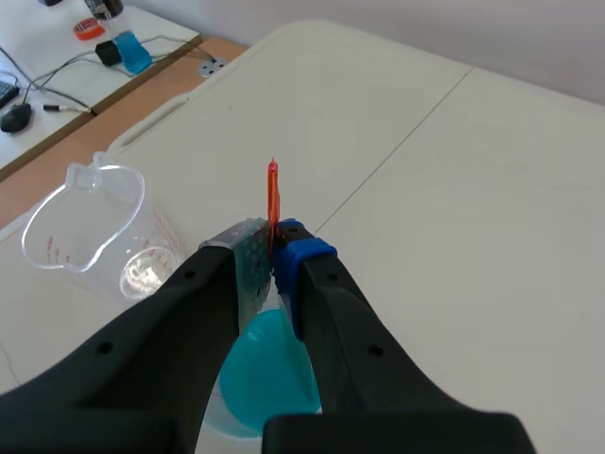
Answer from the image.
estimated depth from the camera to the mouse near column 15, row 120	840 millimeters.
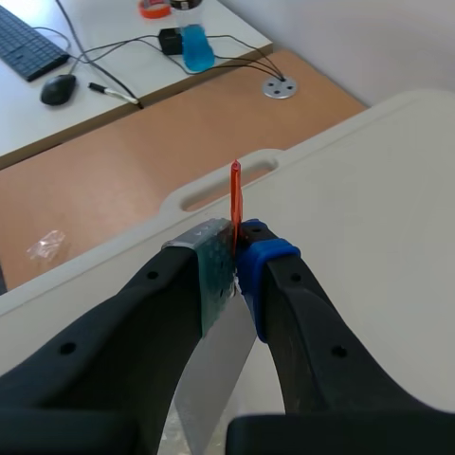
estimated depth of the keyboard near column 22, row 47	894 millimeters.
